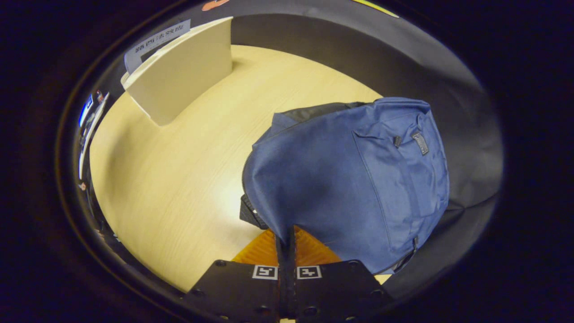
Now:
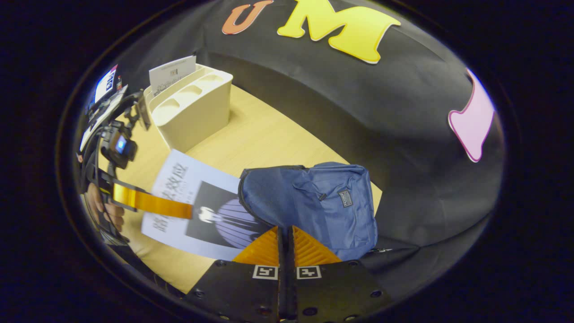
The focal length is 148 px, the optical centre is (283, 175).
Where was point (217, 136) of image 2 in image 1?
[222, 86]
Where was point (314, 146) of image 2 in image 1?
[353, 85]
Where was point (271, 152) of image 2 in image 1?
[305, 92]
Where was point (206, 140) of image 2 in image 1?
[206, 93]
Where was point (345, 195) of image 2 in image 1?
[420, 139]
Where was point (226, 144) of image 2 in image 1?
[237, 91]
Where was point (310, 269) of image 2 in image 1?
on the gripper
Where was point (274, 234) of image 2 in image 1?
on the gripper
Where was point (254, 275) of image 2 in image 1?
on the gripper
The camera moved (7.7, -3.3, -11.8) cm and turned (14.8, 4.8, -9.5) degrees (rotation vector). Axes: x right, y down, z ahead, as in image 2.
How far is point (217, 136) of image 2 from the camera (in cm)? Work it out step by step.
Same point in image 1: (222, 86)
Lens distortion: too large to triangulate
Depth by eye ≈ 38.5 cm
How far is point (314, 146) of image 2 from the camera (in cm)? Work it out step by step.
Same point in image 1: (353, 85)
Lens distortion: too large to triangulate
Depth by eye ≈ 45.3 cm
